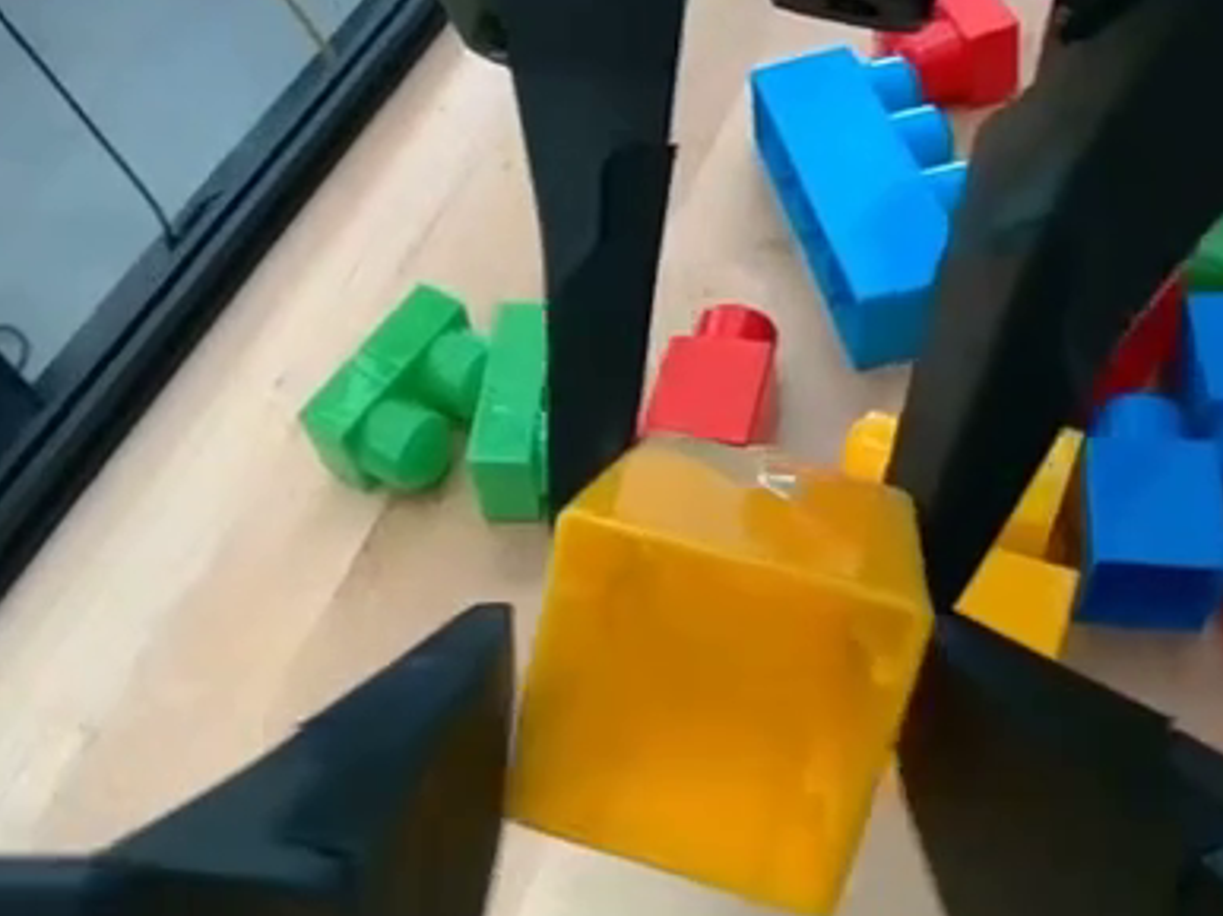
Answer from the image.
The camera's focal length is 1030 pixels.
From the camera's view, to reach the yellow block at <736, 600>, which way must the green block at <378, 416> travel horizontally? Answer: Right
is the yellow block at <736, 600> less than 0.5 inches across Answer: No
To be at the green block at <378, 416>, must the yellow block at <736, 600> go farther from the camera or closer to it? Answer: Farther
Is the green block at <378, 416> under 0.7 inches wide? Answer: No
